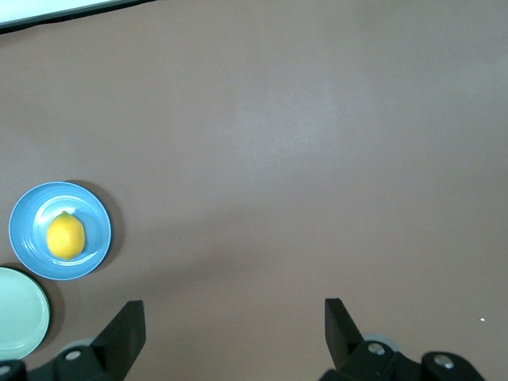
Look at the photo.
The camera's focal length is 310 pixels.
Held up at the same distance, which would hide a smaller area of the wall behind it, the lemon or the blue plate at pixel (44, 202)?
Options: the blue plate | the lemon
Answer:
the lemon
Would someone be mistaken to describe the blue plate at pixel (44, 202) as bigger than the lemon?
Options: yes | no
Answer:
no
